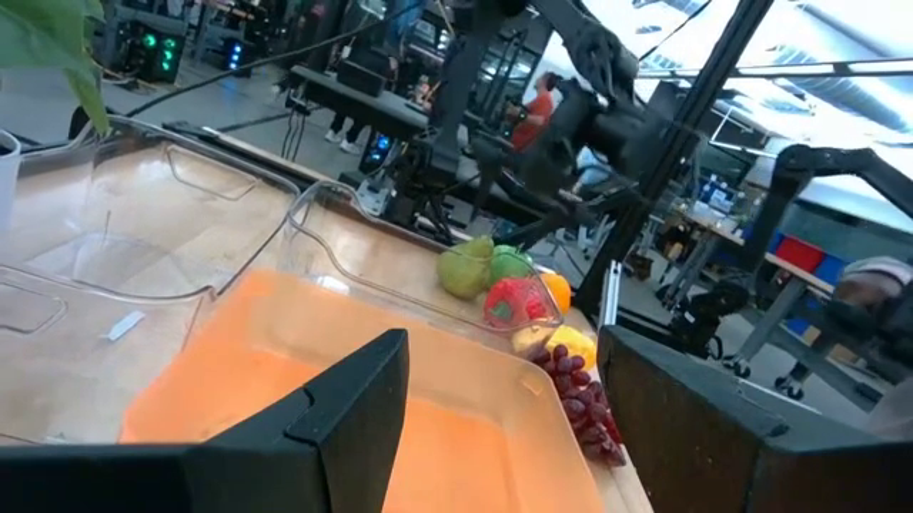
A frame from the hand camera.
Prompt: What's the approach distance from the fingertips to the green leafy plant (cm)? Format: JSON
Response: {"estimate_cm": 16.3}

Prompt: Gripper-to-green leafy plant alignment offset, please. Answer in cm. Format: JSON Count right and up as positive.
Response: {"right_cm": -22.3, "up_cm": 9.0}

